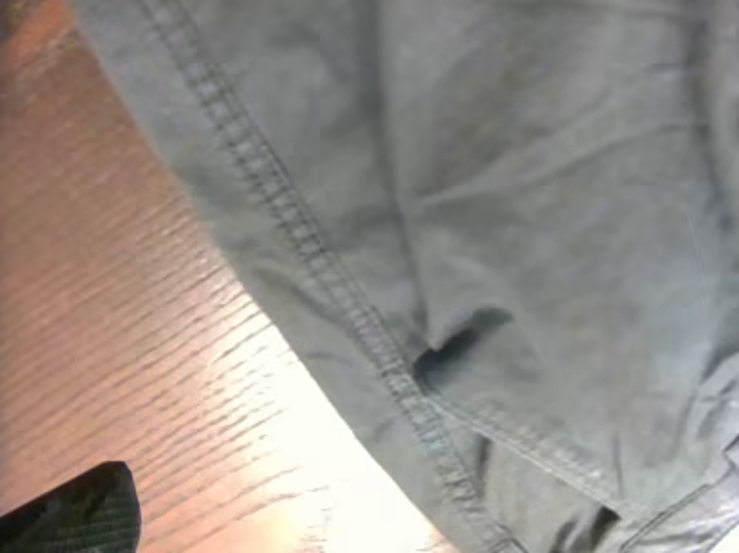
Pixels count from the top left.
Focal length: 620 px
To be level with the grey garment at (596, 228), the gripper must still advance 12.2 centimeters.
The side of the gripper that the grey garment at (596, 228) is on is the right.
